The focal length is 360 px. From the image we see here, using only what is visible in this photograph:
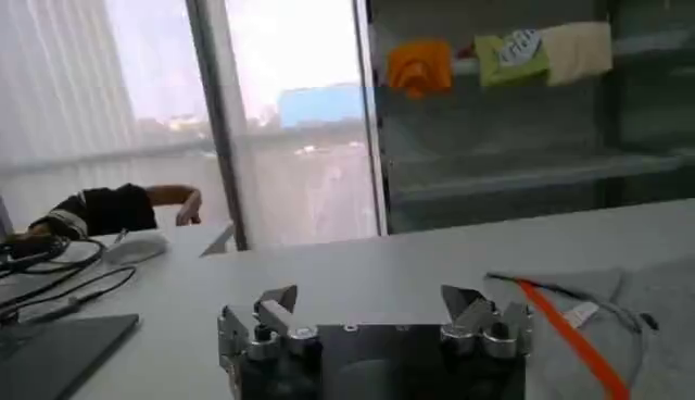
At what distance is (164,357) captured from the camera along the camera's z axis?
1.132 feet

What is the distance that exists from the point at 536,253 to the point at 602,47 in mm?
896

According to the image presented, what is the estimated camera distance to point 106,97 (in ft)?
5.499

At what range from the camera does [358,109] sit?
1622 mm

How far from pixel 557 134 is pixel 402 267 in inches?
51.10

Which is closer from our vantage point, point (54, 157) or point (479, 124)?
point (479, 124)

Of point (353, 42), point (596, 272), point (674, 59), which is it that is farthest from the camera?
point (353, 42)

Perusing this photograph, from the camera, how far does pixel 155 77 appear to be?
1.650m

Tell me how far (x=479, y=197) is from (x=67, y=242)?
1.340 metres

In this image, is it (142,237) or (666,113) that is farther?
(666,113)

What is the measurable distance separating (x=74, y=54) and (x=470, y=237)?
195.3 centimetres

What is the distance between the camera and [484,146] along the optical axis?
1.456m

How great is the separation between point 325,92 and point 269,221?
675mm

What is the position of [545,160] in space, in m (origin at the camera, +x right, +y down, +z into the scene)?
(0.697, -0.156, 1.260)

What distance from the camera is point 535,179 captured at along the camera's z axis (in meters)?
1.092

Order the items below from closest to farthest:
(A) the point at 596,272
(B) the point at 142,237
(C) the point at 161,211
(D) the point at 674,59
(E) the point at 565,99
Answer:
(A) the point at 596,272 → (B) the point at 142,237 → (D) the point at 674,59 → (E) the point at 565,99 → (C) the point at 161,211

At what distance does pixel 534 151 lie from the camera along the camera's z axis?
1406mm

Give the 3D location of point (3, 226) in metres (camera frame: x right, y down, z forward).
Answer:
(-1.673, 0.107, 1.730)

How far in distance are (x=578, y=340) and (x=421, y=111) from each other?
1.227 metres

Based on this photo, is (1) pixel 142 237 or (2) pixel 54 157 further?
(2) pixel 54 157

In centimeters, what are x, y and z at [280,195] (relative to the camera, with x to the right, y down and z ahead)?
(-33.1, -4.6, 175.3)

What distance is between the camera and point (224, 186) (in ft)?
5.705

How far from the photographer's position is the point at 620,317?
12.40 inches
